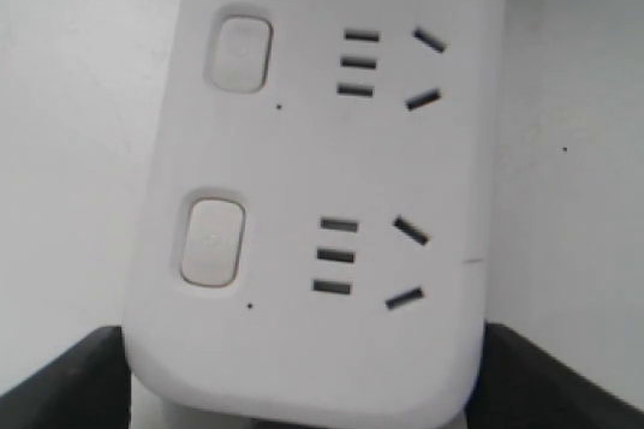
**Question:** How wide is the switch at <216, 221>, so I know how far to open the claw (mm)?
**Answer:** Approximately 10 millimetres

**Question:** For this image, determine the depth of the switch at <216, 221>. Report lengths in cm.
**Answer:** Approximately 11.3 centimetres

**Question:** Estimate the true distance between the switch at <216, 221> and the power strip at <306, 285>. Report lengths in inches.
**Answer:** Approximately 0.8 inches

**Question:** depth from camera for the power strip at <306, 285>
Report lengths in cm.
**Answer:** Approximately 10.9 centimetres

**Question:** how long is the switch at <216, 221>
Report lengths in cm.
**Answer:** Approximately 1.7 centimetres

